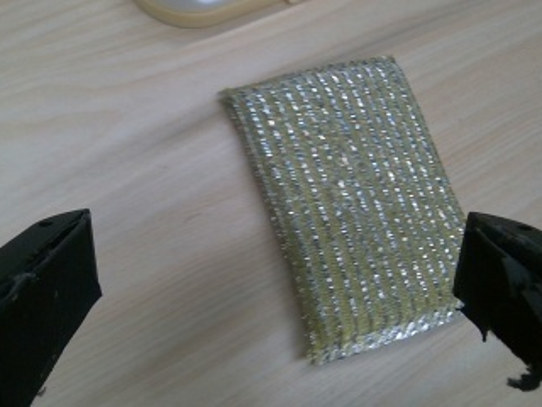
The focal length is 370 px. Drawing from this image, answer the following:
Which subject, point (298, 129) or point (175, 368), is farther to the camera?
point (298, 129)

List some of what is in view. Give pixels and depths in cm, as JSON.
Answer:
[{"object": "sponge", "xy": [348, 195], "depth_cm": 18.0}]

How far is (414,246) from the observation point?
6.90 inches

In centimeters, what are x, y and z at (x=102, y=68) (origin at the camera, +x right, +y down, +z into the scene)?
(-8.1, -6.5, 17.0)

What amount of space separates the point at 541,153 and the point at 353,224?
124 millimetres

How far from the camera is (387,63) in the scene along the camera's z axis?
20.4 centimetres

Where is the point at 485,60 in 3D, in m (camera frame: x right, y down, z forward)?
(0.125, -0.084, 0.224)

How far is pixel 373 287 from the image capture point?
6.48 inches

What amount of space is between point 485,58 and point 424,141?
0.08m

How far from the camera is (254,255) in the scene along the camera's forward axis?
0.16 m

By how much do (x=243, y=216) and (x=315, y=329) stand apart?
5.8 cm

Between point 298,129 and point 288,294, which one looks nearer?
point 288,294

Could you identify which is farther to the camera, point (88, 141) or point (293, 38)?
point (293, 38)

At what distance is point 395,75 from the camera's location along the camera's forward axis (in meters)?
0.20

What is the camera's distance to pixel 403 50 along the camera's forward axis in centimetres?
21.3

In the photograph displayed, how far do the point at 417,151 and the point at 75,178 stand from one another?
0.541 feet

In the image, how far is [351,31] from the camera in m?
0.21

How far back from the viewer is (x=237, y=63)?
0.19 metres
